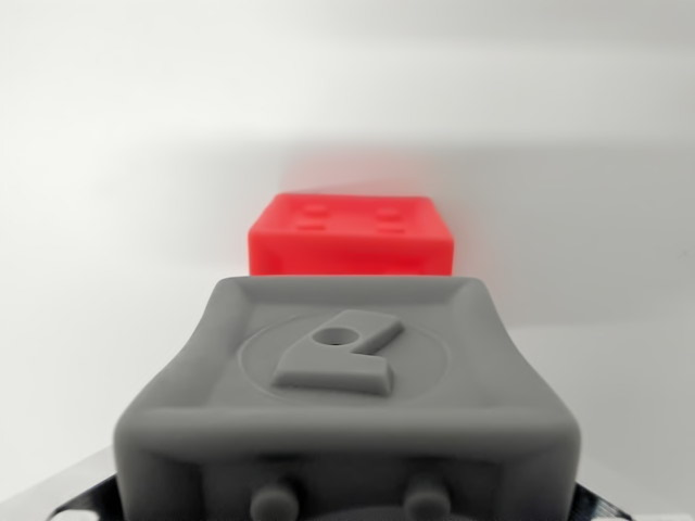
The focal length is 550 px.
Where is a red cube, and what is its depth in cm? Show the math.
Location: (307, 233)
Edges: (249, 233), (450, 233)
Size in pixels = 450 - 249 = 201 px
Real size ≈ 5.2 cm
Distance = focal length · real size / size in pixels = 550 · 5.2 / 201 = 14.2 cm
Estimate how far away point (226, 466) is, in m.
0.071
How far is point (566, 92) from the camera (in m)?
0.179
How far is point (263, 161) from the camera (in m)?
0.185
